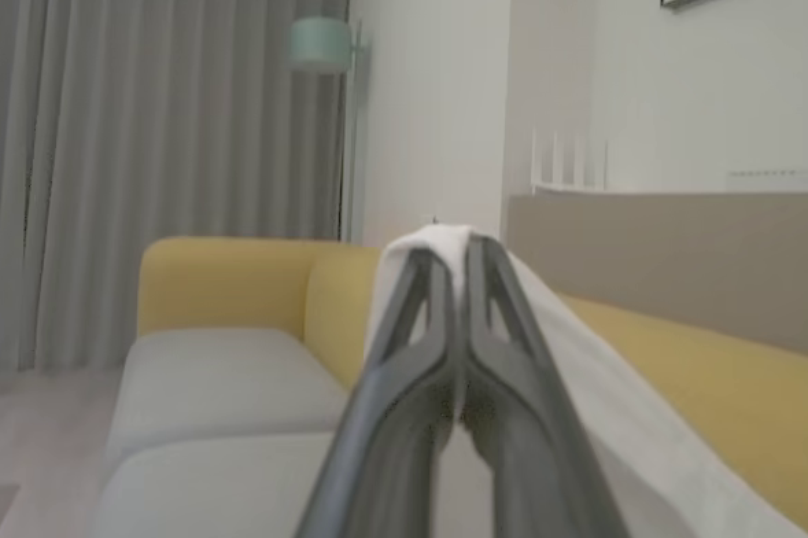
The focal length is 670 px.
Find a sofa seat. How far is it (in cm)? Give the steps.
Pixel: (216, 380)
Opposite edges: (116, 407), (320, 365)
Size in pixels = sqrt((320 - 116)^2 + (407 - 365)^2) = 208 px
Real size ≈ 55.9 cm
Distance from the camera = focal length * real size / size in pixels = 670 * 55.9 / 208 = 180.1 cm
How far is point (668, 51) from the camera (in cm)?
162.6
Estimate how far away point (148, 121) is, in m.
3.28
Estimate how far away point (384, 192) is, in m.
2.82
